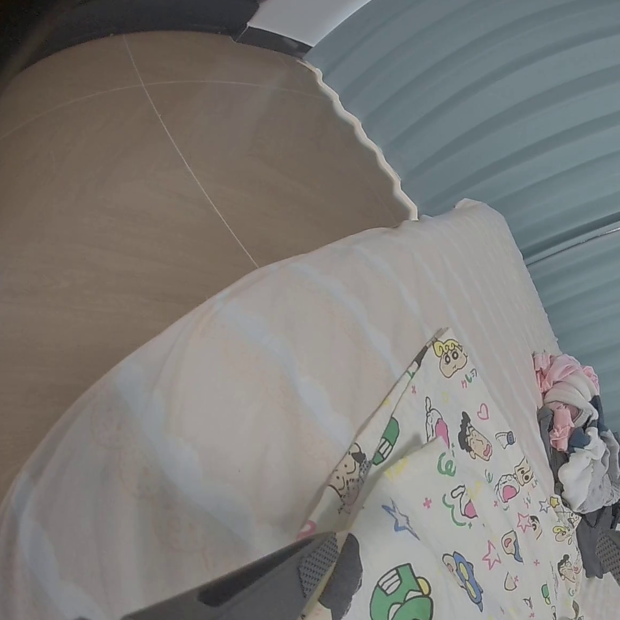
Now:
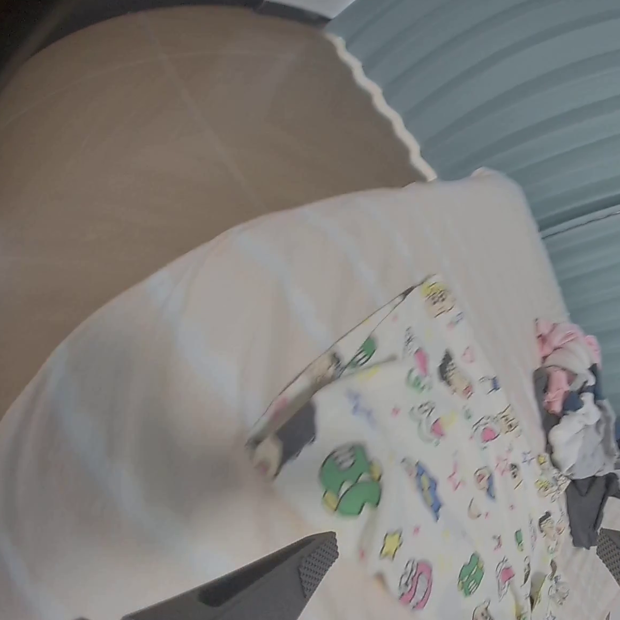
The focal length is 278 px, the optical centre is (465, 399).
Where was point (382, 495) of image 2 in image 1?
[434, 611]
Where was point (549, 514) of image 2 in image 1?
[567, 557]
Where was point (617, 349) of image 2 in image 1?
[605, 368]
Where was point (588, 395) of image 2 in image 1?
[593, 430]
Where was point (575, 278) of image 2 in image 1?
[560, 304]
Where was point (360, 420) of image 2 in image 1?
[402, 533]
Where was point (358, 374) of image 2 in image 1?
[387, 471]
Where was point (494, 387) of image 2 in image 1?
[510, 441]
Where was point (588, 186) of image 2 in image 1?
[569, 211]
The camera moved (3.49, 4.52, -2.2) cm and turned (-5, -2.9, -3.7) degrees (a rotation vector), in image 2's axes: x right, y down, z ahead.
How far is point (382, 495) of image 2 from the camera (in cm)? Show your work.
Same point in image 1: (434, 611)
Lens distortion: too large to triangulate
Depth by eye ≈ 17.0 cm
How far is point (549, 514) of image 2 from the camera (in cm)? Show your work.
Same point in image 1: (567, 557)
Lens distortion: too large to triangulate
Depth by eye ≈ 47.8 cm
